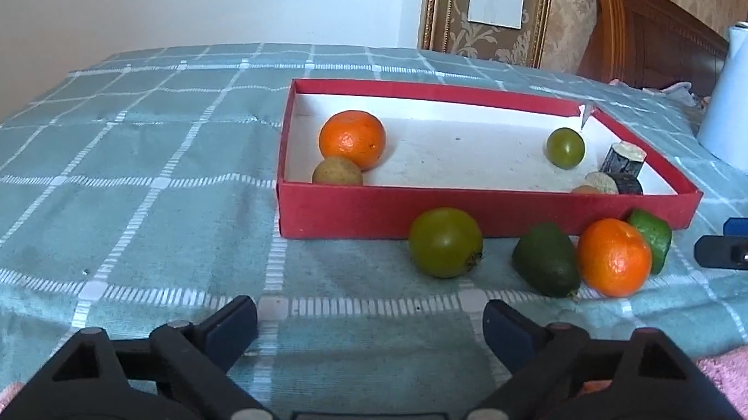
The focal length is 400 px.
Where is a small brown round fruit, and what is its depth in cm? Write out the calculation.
Pixel: (334, 170)
Edge pixels: (314, 170), (361, 170)
Span in pixels = 361 − 314 = 47 px
Actual span ≈ 2.6 cm
Depth = focal length × actual span ÷ span in pixels = 400 × 2.6 ÷ 47 = 22.1 cm
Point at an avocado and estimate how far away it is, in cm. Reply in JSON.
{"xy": [544, 255], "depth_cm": 17.8}
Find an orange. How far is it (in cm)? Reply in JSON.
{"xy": [613, 255], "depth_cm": 17.5}
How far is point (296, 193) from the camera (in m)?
0.19
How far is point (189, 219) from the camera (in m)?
0.21
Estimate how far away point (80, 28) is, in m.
0.65
